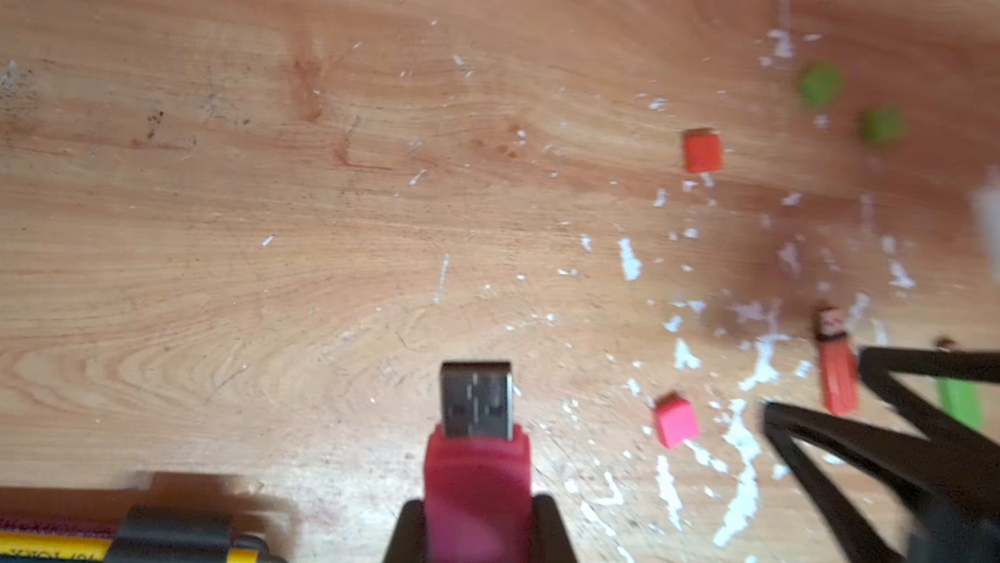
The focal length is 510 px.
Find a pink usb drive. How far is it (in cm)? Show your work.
Position in the image: (478, 454)
Edge pixels: (424, 508), (531, 508)
Apparent size = 531 - 424 = 107 px
Actual size ≈ 1.8 cm
Distance = focal length · actual size / apparent size = 510 · 1.8 / 107 = 8.6 cm
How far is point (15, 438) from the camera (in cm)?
18.8
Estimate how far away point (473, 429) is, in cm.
8.5
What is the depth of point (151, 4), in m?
0.198
